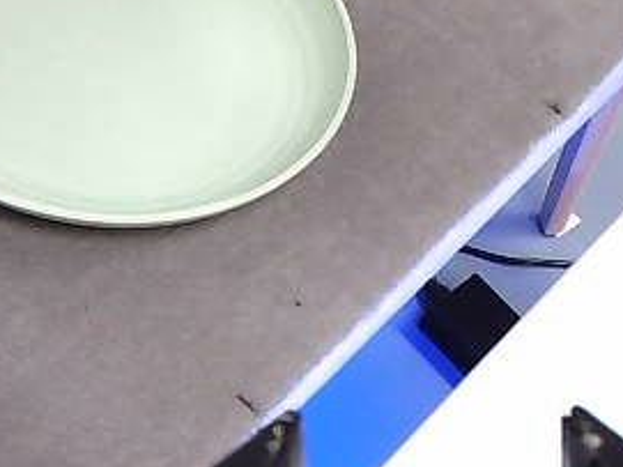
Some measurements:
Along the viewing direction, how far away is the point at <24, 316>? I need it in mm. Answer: That's 387 millimeters.
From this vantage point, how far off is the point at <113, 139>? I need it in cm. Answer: Close to 43.0 centimeters.
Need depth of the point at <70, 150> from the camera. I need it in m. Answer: The point at <70, 150> sits about 0.423 meters away.
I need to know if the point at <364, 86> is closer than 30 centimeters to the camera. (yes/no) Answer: No
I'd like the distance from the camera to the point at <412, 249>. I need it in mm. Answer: It's roughly 433 millimeters from the lens.
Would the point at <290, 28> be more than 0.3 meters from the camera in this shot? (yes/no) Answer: Yes
